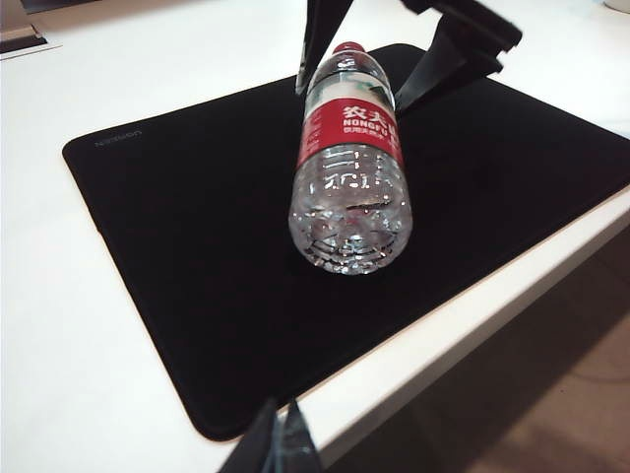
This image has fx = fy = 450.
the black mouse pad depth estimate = 11.6 in
